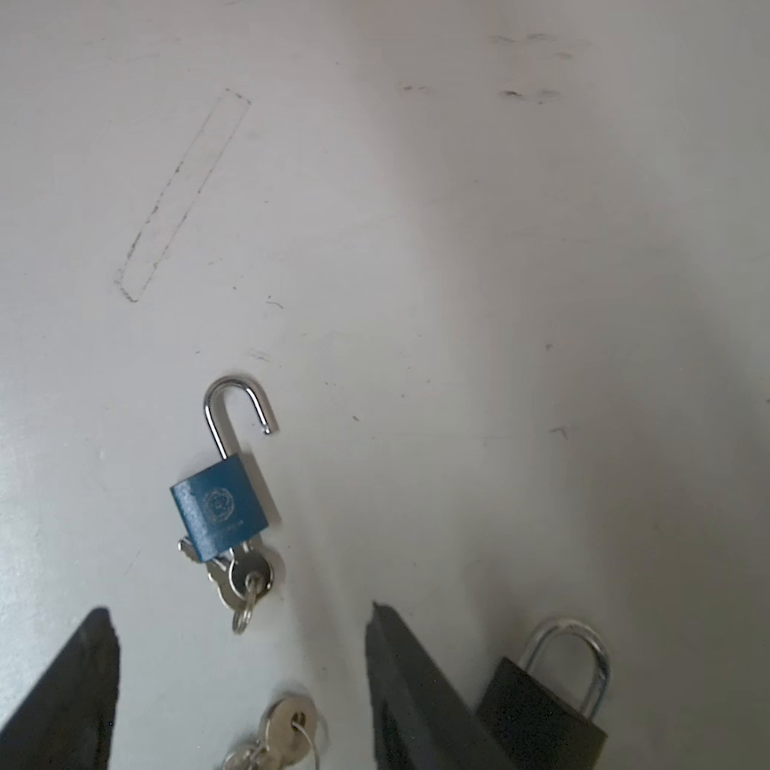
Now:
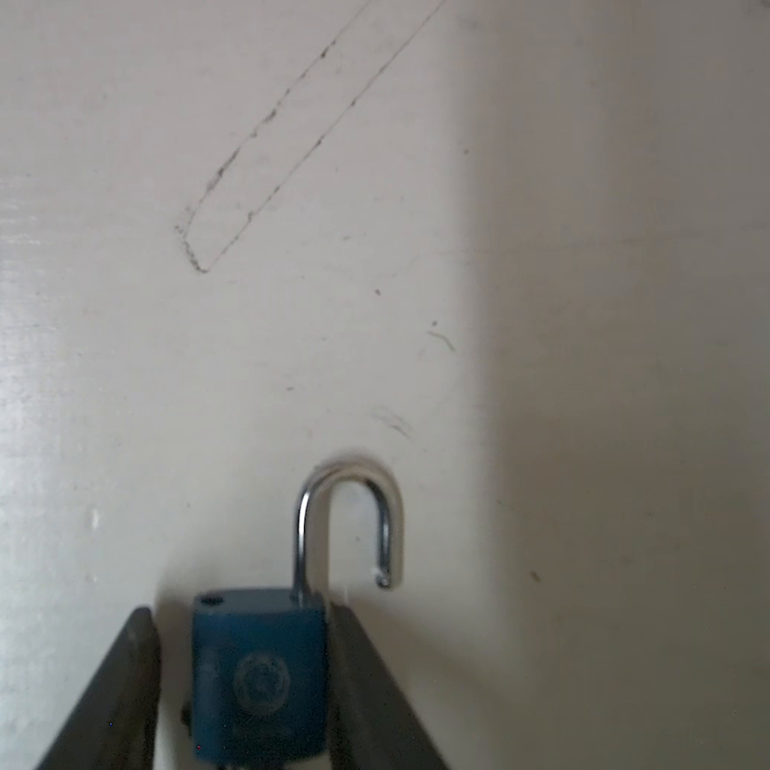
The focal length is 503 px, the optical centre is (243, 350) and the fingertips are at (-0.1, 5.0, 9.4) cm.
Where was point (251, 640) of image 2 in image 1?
[205, 485]
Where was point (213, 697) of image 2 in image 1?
[197, 520]
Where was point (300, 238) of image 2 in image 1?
[185, 269]
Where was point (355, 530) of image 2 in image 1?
[243, 412]
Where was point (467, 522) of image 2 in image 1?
[309, 398]
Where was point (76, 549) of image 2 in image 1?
[93, 473]
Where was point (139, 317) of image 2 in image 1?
[103, 335]
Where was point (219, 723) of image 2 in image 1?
[206, 532]
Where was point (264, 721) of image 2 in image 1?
[227, 522]
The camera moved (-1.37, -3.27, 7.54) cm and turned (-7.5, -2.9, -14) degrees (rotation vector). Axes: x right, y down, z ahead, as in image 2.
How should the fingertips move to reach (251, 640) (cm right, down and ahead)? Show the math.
Match in image 1: (205, 485)
Lens distortion: small
Corrected for the turn = (205, 485) rotated by (7.5, 2.9, 14) degrees = (208, 407)
Shift in y = 407 − 640 = -233 px
Pixels from centre = 407 − 350 = 57 px
Depth = (focal length × move down − pixels from centre × move ahead) ÷ shift = (503 × (-3.27) − 57 × 7.54) ÷ (-233) = (-1644.81 − 429.78) ÷ (-233) = -2074.59 ÷ (-233) = 8.9 cm
Right of the camera ≈ 0.1 cm
Down from the camera ≈ 4.8 cm
Offset = (right, down, depth) − fingertips = (0.1, 4.8, 8.9) − (-0.1, 5.0, 9.4) = (0.2, -0.2, -0.5) cm
If I closed now, would that point be between the fingertips? yes
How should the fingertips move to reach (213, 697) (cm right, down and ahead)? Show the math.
Match in image 1: (197, 520)
Lens distortion: small
Corrected for the turn = (197, 520) rotated by (7.5, 2.9, 14) degrees = (193, 437)
Shift in y = 437 − 697 = -260 px
Pixels from centre = 437 − 350 = 87 px
Depth = (focal length × move down − pixels from centre × move ahead) ÷ shift = (503 × (-3.27) − 87 × 7.54) ÷ (-260) = (-1644.81 − 655.98) ÷ (-260) = -2300.79 ÷ (-260) = 8.8 cm
Right of the camera ≈ -0.5 cm
Down from the camera ≈ 5.7 cm
Offset = (right, down, depth) − fingertips = (-0.5, 5.7, 8.8) − (-0.1, 5.0, 9.4) = (-0.4, 0.7, -0.6) cm
If I closed now, would that point be between the fingertips? yes
